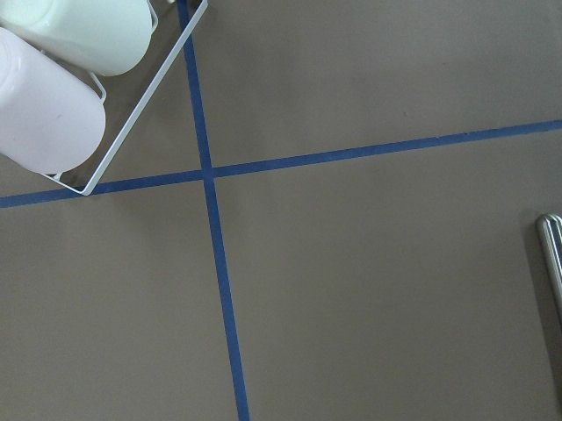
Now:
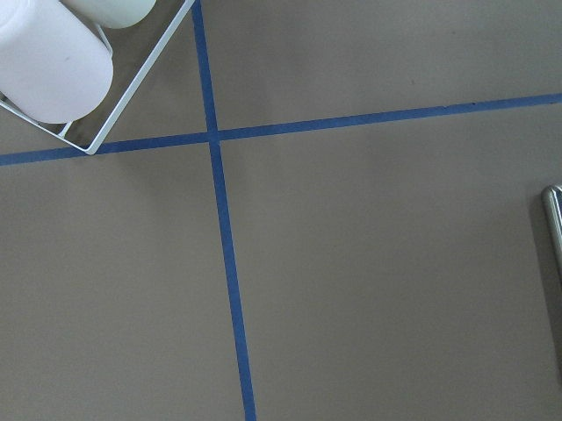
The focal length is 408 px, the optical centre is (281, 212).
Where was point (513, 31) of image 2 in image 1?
[503, 60]
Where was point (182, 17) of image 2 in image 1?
[174, 57]
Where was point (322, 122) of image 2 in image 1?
[316, 156]
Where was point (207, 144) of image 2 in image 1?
[202, 181]
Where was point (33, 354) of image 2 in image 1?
[32, 397]
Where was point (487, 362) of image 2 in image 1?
[486, 393]
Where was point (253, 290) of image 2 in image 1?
[250, 327]
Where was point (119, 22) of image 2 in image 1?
[112, 71]
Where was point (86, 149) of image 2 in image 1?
[81, 191]
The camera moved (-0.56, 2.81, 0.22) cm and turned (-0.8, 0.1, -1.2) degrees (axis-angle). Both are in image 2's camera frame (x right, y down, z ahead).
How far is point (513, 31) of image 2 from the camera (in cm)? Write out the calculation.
Match in image 1: (503, 60)
Lens distortion: small
With the camera's turn undone = (503, 60) rotated by (0.8, -0.1, 1.2) degrees = (506, 58)
Disparity in y = 58 − 31 = 27 px
Pixels from centre = 58 − 212 = -154 px
Depth = (focal length × move down − pixels from centre × move ahead) / disparity = (408 × 2.81 − (-154) × 0.22) / 27 = (1146.48 − (-33.88)) / 27 = 1180.36 / 27 = 43.7 cm
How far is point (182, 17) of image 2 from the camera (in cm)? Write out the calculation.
Match in image 1: (174, 57)
Lens distortion: small
With the camera's turn undone = (174, 57) rotated by (0.8, -0.1, 1.2) degrees = (176, 48)
Disparity in y = 48 − 17 = 31 px
Pixels from centre = 48 − 212 = -164 px
Depth = (focal length × move down − pixels from centre × move ahead) / disparity = (408 × 2.81 − (-164) × 0.22) / 31 = (1146.48 − (-36.08)) / 31 = 1182.56 / 31 = 38.1 cm
